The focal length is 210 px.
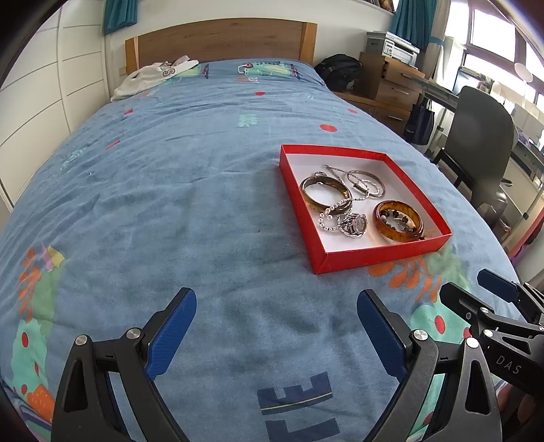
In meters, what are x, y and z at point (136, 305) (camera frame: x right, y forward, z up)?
(-0.139, 0.167, -0.074)

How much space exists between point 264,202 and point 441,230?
9.98 inches

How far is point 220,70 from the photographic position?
0.976 m

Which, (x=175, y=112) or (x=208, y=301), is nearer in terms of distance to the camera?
(x=208, y=301)

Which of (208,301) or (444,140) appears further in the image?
(444,140)

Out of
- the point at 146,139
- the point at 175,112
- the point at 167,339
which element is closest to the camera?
the point at 167,339

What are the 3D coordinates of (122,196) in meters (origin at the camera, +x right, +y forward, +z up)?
(-0.236, 0.256, 0.054)

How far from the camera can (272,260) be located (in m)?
0.207

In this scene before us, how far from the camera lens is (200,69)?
0.971 metres

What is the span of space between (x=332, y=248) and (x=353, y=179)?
0.520 ft

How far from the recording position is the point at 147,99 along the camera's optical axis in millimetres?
687

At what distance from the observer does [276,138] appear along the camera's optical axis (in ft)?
1.286

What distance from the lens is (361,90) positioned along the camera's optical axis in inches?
55.80

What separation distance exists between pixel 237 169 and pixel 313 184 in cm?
11.6

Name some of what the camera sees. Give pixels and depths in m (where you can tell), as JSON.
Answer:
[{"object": "white garment", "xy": [153, 73], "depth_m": 0.868}, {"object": "red box", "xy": [381, 255], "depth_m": 0.200}, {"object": "brown bangle", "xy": [320, 206]}, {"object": "silver watch", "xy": [355, 223], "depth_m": 0.241}, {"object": "black backpack", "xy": [340, 71], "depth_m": 1.190}, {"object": "wooden headboard", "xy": [221, 37]}]

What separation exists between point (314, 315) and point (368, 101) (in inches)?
68.18

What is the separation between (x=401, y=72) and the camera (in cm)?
104.7

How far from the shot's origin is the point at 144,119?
1.572 ft
